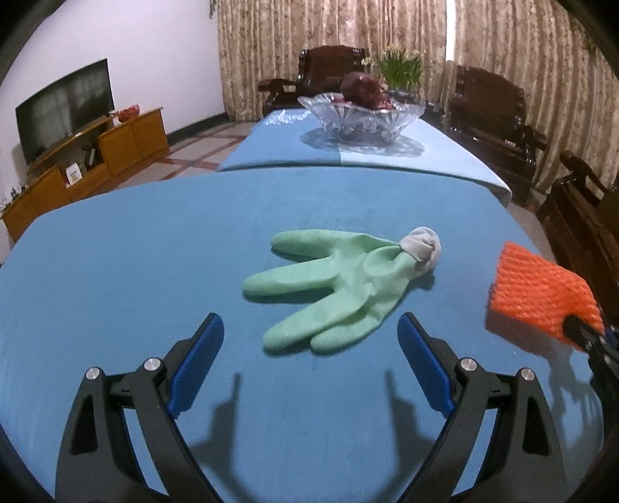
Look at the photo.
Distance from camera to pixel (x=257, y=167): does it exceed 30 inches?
no
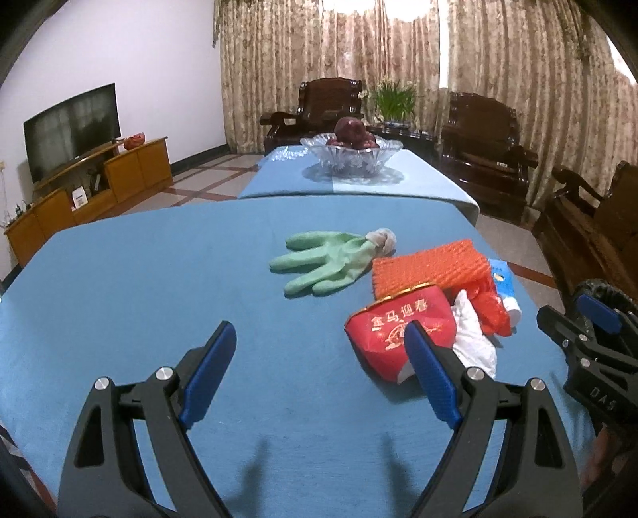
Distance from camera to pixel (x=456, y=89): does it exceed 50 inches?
yes
